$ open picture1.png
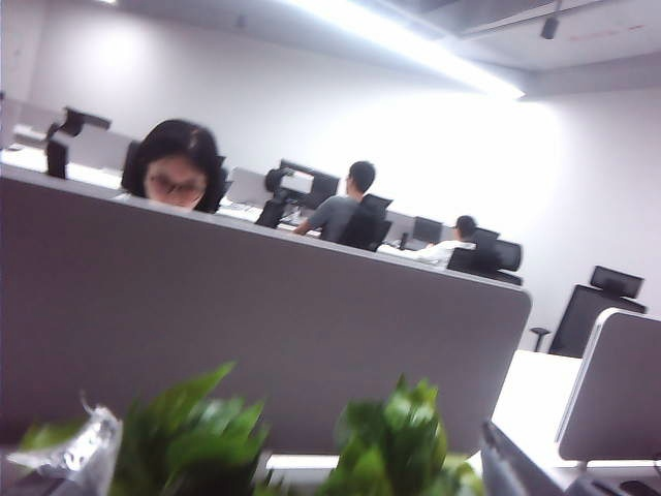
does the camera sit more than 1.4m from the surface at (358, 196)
yes
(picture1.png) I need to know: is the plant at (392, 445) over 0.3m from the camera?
yes
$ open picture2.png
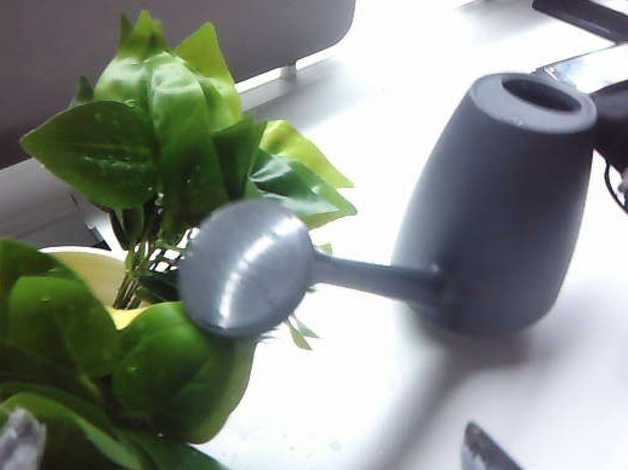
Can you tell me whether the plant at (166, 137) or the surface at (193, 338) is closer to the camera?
the surface at (193, 338)
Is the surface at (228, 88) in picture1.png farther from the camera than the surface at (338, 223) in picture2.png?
yes
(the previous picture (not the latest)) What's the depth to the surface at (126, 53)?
around 5.00m
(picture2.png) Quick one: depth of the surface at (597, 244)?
around 0.55m
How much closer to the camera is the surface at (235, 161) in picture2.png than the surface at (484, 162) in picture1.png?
4.86m
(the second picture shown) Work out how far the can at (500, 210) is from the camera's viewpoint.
around 0.36m
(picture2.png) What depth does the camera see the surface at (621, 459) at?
around 0.41m
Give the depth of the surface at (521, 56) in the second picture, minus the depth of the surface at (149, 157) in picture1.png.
-0.36m
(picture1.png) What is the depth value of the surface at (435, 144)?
around 5.06m
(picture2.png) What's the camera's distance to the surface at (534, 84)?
around 0.38m
